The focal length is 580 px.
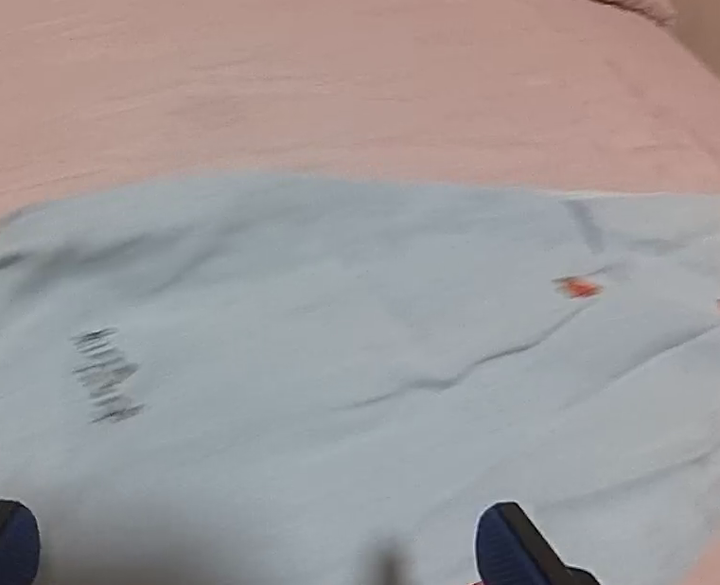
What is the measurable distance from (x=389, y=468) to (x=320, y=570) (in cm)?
4.1

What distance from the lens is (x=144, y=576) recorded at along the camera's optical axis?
0.130m

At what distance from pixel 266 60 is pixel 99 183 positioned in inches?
5.32

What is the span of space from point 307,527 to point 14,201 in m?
0.159

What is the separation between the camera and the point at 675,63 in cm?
63.2

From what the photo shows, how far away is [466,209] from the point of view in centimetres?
27.3

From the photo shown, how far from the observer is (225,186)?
0.645 ft

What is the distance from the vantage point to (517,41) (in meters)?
0.447

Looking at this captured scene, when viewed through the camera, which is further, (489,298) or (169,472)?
(489,298)

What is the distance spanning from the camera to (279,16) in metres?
0.343

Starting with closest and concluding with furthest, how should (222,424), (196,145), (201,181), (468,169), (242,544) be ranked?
(242,544), (222,424), (201,181), (196,145), (468,169)

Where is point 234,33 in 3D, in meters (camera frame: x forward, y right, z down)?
(0.312, -0.068, -0.153)

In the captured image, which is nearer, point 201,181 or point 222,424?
point 222,424

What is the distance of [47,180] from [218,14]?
0.179 m

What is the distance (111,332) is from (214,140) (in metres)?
0.113

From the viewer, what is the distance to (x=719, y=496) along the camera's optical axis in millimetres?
221

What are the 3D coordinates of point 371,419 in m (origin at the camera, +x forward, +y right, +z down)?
(0.185, 0.004, 0.041)

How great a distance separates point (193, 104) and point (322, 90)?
0.240ft

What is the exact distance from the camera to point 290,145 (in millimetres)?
259

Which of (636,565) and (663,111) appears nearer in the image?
(636,565)

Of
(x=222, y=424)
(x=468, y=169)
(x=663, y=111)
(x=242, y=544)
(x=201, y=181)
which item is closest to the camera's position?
(x=242, y=544)

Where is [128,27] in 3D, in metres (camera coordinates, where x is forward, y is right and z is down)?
(0.287, -0.124, -0.154)

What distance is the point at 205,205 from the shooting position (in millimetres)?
187
